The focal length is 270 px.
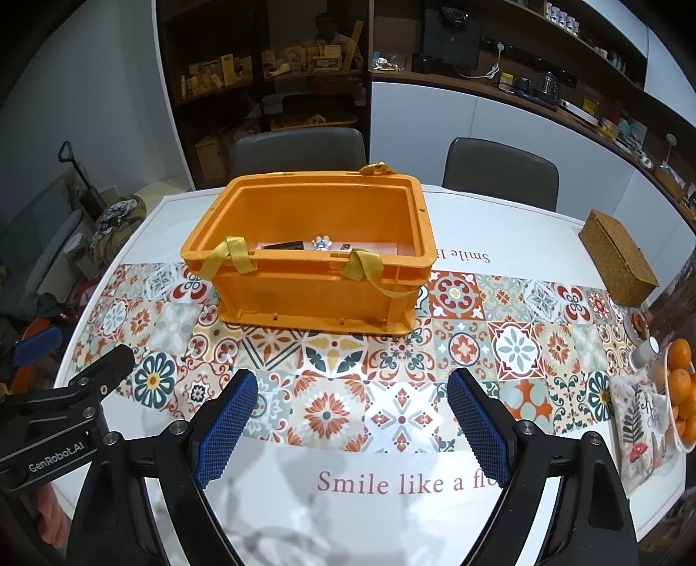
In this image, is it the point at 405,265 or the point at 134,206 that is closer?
the point at 405,265

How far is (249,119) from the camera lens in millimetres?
1056

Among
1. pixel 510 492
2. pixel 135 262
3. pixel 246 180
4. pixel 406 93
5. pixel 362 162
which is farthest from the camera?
pixel 406 93

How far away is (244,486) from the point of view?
0.810 feet

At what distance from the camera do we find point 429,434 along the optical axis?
0.948ft

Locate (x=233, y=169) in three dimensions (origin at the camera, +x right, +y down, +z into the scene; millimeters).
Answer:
(-336, -372, 648)

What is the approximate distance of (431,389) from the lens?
325mm

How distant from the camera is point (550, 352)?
346 millimetres

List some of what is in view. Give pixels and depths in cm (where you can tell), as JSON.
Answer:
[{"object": "fruit", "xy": [678, 379]}, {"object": "orange crate", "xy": [313, 301], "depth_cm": 33.8}, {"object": "woven box", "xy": [617, 256]}]

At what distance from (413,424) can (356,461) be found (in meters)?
0.083

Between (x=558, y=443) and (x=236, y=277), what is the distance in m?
0.314

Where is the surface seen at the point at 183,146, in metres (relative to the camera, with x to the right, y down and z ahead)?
(-0.772, -0.701, 0.902)

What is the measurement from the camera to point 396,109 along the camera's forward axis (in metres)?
0.777

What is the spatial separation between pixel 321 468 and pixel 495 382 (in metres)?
0.256

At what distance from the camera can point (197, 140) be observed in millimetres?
979

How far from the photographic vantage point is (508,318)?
38.8 centimetres

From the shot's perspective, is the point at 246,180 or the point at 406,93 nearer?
the point at 246,180

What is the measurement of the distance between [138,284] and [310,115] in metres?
1.057
